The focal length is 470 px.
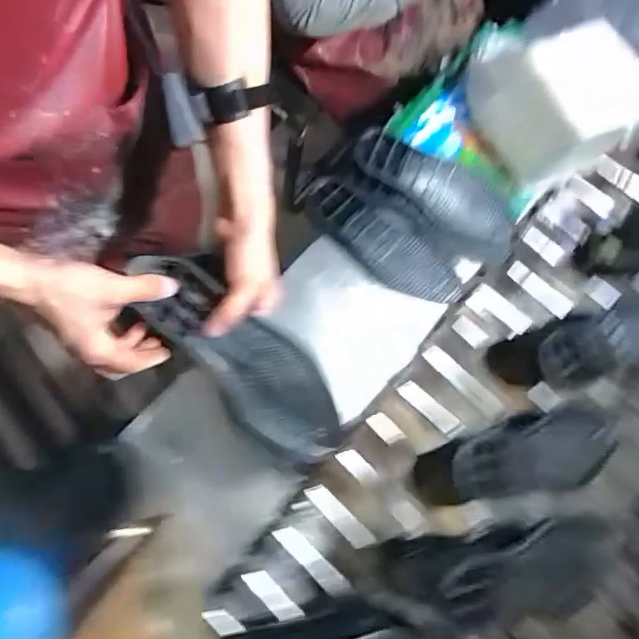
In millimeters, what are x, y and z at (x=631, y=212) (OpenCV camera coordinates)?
(558, -204, 914)

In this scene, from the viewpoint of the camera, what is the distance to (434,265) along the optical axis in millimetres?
792

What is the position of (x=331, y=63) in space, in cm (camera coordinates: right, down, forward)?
(2.2, -54.4, 93.5)

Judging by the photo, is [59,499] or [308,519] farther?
[59,499]

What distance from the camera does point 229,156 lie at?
47.4 centimetres

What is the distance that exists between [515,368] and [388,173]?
0.380m

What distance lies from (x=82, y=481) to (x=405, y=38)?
128.5cm

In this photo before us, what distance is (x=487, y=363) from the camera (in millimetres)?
837

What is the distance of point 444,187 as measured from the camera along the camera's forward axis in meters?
0.774

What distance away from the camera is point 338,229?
0.762 meters

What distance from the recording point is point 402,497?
0.740 meters

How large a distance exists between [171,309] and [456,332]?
0.515 meters

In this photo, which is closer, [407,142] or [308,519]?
[308,519]

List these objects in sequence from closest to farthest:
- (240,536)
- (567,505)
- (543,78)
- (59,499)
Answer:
(240,536) → (567,505) → (543,78) → (59,499)

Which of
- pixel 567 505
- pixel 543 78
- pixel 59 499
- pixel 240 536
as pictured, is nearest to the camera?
pixel 240 536

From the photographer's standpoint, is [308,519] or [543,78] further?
[543,78]

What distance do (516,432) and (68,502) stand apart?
3.299ft

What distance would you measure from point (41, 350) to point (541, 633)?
1.268 metres

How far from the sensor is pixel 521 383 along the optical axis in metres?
0.828

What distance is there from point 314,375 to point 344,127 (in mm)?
743

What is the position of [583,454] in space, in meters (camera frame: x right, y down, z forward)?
(0.358, 0.178, 0.738)

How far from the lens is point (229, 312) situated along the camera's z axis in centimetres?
48.5

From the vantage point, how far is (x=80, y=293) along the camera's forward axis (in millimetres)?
379
